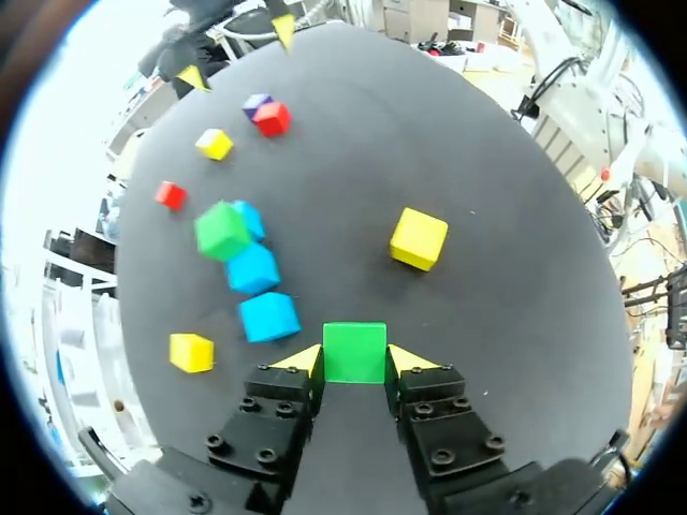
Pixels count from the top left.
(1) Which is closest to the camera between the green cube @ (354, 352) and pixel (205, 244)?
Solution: The green cube @ (354, 352)
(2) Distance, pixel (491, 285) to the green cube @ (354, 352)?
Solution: 12.5 centimeters
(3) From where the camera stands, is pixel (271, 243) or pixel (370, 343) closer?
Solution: Pixel (370, 343)
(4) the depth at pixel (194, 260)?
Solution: 20.8 centimeters
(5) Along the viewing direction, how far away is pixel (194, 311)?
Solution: 19.3 centimeters
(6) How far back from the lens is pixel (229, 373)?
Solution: 17.2 centimeters
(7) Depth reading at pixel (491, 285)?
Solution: 15.6 centimeters
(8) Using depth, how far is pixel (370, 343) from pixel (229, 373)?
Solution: 16.1 centimeters
